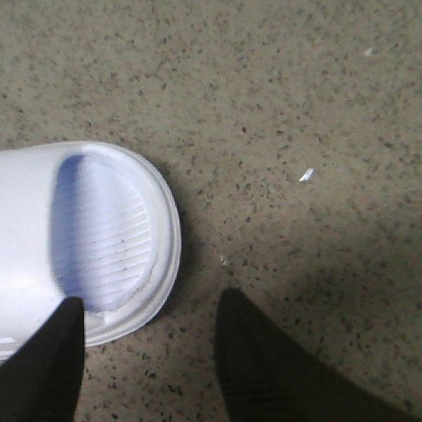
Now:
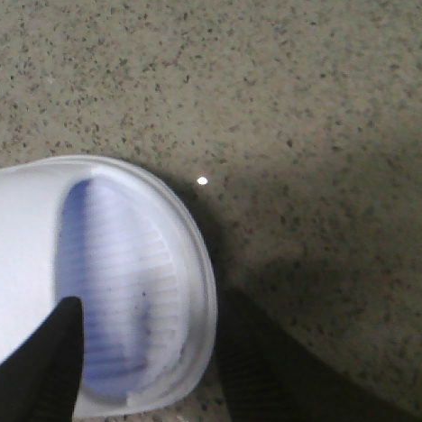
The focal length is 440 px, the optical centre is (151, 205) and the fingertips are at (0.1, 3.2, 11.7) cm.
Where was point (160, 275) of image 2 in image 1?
[136, 224]
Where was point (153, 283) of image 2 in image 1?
[130, 231]
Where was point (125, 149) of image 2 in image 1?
[112, 139]
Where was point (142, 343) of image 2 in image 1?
[119, 276]
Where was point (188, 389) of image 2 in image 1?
[156, 309]
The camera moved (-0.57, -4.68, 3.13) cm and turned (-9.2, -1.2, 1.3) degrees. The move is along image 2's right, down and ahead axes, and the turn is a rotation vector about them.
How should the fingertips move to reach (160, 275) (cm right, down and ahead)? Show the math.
Match in image 1: (136, 224)
Lens distortion: small
Without the rotation = (136, 224) rotated by (9.2, 1.2, -1.3) degrees = (145, 153)
Parallax in y = 153 − 275 = -122 px
Pixels from centre = 153 − 205 = -52 px
Depth = (focal length × move down − pixels from centre × move ahead) ÷ parallax = (440 × (-4.68) − (-52) × 3.13) ÷ (-122) = (-2059.2 − (-162.76)) ÷ (-122) = -1896.44 ÷ (-122) = 15.5 cm
Right of the camera = (x − centre x) × depth ÷ focal length = (160 − 151) × 15.5 ÷ 440 = 0.3 cm
Down from the camera = (y − centre y) × depth ÷ focal length = (275 − 205) × 15.5 ÷ 440 = 2.5 cm
Offset = (right, down, depth) − fingertips = (0.3, 2.5, 15.5) − (0.1, 3.2, 11.7) = (0.2, -0.7, 3.8) cm
Between the fingers? no
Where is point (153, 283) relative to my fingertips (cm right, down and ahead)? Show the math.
Match in image 1: (130, 231)
Lens distortion: small
Without the rotation = (130, 231) rotated by (9.2, 1.2, -1.3) degrees = (139, 161)
Parallax in y = 161 − 283 = -122 px
Pixels from centre = 161 − 205 = -44 px
Depth = (focal length × move down − pixels from centre × move ahead) ÷ parallax = (440 × (-4.68) − (-44) × 3.13) ÷ (-122) = (-2059.2 − (-137.72)) ÷ (-122) = -1921.48 ÷ (-122) = 15.7 cm
Right of the camera = (x − centre x) × depth ÷ focal length = (153 − 151) × 15.7 ÷ 440 = 0.1 cm
Down from the camera = (y − centre y) × depth ÷ focal length = (283 − 205) × 15.7 ÷ 440 = 2.8 cm
Offset = (right, down, depth) − fingertips = (0.1, 2.8, 15.7) − (0.1, 3.2, 11.7) = (0.0, -0.4, 4.0) cm
Between the fingers? no
